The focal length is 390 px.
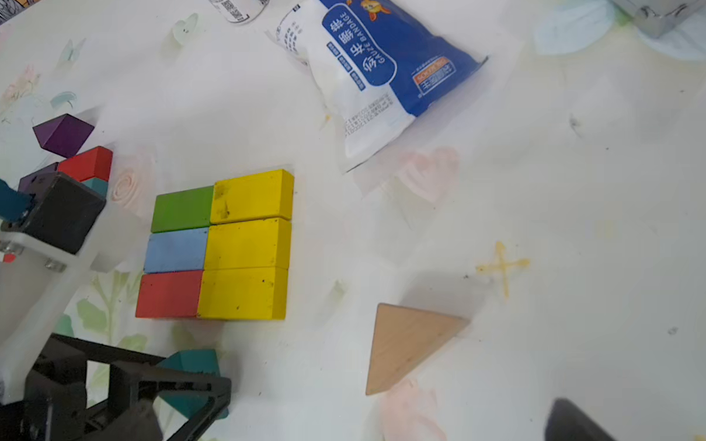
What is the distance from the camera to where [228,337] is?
27.1 cm

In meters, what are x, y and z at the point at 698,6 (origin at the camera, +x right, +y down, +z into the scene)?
(0.174, -0.101, 0.192)

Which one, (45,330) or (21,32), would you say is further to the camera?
(21,32)

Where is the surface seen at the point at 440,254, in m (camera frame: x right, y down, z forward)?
(0.049, 0.017, 0.223)

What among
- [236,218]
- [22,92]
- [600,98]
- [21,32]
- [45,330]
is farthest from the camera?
[21,32]

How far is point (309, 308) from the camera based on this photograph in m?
0.25

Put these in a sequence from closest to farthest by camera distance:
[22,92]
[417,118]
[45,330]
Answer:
1. [45,330]
2. [417,118]
3. [22,92]

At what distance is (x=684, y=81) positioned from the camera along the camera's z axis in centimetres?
19.0

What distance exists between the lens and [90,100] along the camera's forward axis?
1.377ft

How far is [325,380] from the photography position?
0.770 ft

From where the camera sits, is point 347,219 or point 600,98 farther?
point 347,219

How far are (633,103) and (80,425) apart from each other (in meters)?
0.29

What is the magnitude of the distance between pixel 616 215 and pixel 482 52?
11.6 centimetres

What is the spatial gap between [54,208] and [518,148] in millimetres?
236

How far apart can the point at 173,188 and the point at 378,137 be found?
0.20 meters

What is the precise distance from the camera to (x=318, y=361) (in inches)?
9.43

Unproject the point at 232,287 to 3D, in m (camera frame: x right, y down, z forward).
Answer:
(-0.079, 0.040, 0.260)

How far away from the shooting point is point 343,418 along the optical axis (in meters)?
0.23

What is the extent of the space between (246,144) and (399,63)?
139mm

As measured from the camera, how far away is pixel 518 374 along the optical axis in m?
0.19

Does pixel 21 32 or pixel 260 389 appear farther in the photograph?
pixel 21 32

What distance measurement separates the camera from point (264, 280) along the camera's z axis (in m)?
0.25

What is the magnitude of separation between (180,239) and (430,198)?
18.6 centimetres
